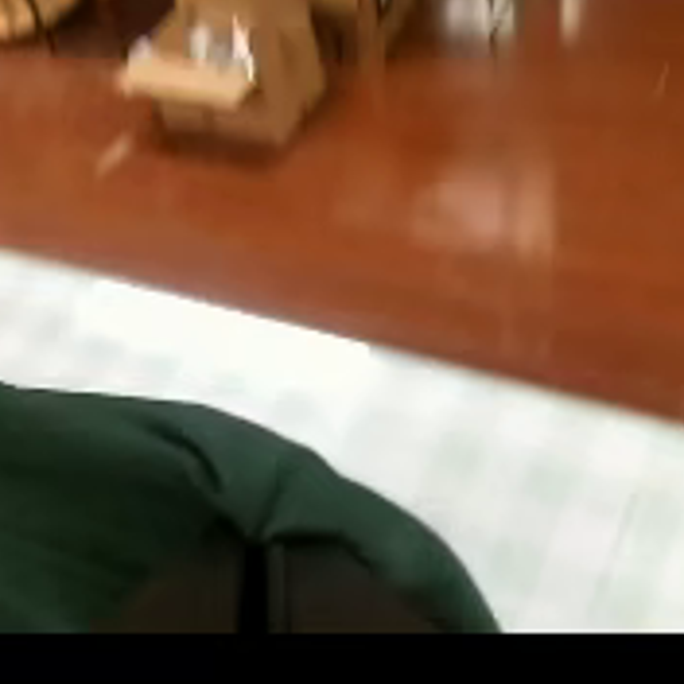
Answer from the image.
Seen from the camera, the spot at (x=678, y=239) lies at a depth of 842 millimetres.
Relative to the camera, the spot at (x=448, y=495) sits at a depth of 721 millimetres.
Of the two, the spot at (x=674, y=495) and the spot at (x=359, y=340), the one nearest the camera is the spot at (x=674, y=495).
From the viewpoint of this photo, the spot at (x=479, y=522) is 702 millimetres away.
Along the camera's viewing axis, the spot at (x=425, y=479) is 733 millimetres out.
